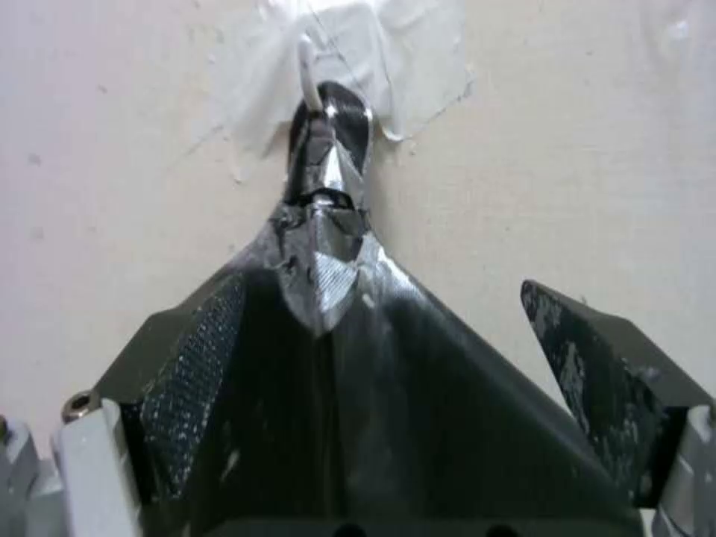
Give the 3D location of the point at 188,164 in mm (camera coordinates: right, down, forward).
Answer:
(-108, -50, 228)

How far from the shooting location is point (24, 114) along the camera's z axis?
0.874ft

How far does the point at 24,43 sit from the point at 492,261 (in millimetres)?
343

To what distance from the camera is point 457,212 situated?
184 mm

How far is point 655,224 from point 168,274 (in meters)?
0.270

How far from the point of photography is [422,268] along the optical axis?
0.191 m

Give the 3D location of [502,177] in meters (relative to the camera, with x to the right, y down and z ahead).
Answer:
(0.070, -0.034, 0.176)

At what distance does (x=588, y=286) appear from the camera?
6.62 inches

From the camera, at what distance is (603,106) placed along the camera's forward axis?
0.162m

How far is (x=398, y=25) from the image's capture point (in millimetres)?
181

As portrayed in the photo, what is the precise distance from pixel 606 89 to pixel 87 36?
0.315 metres

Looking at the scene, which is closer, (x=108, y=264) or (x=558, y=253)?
(x=558, y=253)

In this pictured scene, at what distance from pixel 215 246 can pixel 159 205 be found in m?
0.047

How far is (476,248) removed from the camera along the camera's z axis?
0.597 ft

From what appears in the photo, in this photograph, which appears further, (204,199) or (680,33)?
(204,199)

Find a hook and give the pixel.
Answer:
[310, 94]

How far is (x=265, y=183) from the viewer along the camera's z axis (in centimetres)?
21.4
